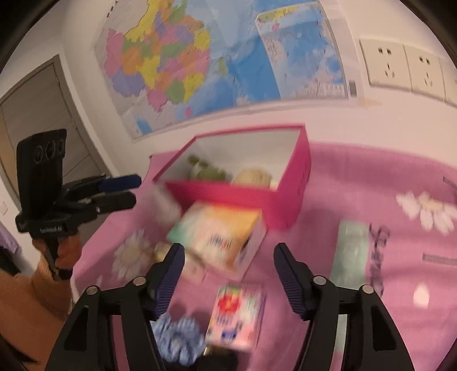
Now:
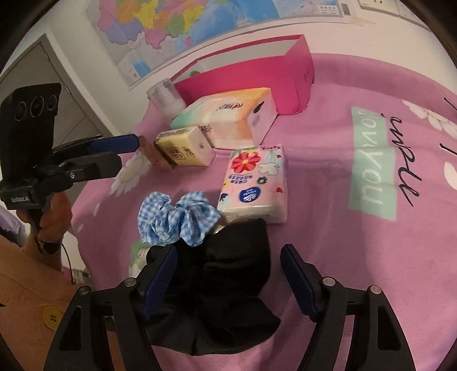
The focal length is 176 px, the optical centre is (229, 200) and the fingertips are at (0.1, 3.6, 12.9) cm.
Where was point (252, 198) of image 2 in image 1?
[230, 340]
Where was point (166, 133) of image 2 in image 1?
[163, 247]
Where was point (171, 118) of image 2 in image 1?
[167, 227]
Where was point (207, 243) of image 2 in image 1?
[198, 362]
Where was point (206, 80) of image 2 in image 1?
[202, 189]
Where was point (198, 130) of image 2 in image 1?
[192, 258]
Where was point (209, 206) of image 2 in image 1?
[199, 335]
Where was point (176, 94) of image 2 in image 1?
[172, 200]
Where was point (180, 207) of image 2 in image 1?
[179, 336]
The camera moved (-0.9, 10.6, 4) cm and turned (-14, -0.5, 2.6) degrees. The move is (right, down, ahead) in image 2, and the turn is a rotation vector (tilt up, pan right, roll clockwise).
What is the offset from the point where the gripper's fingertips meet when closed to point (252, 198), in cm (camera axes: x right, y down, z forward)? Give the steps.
Match in image 1: (230, 340)
Lens distortion: too large to triangulate
Depth by eye: about 13.2 cm
Right of the camera = (x - centre x) * depth / focal length = (252 - 229) * 13.2 / 176 = 1.7 cm
Down from the camera = (y - centre y) * depth / focal length = (198 - 200) * 13.2 / 176 = -0.1 cm
Offset = (right, down, depth) - fingertips = (1.7, -0.1, 13.2) - (0.1, 3.6, 12.9) = (1.6, -3.7, 0.3) cm
Between the fingers? no
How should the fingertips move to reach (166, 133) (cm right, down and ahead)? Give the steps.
Match in image 1: (163, 247)
Lens distortion: too large to triangulate
Depth by eye: about 21.4 cm
Right of the camera: about -8.6 cm
Down from the camera: about -9.0 cm
Offset = (right, down, depth) - fingertips = (-8.6, -9.0, 21.4) - (0.1, 3.6, 12.9) = (-8.7, -12.6, 8.5) cm
Between the fingers? no
